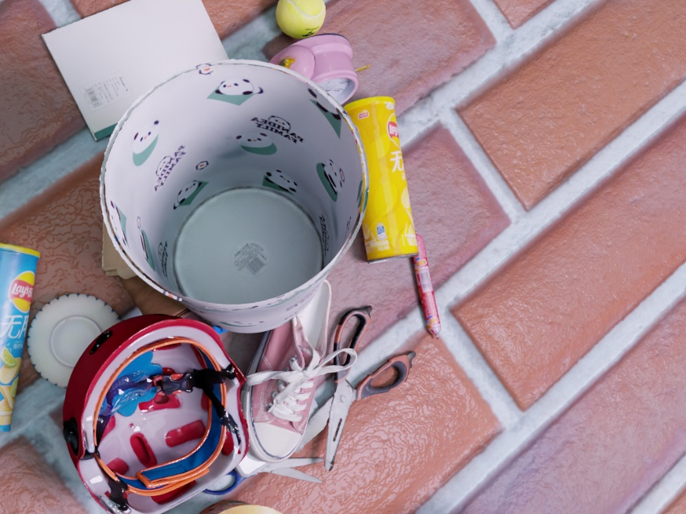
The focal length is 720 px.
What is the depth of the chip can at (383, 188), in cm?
96.1
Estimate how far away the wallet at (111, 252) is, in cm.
85.5
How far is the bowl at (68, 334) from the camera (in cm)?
85.1
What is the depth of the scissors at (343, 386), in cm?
94.5
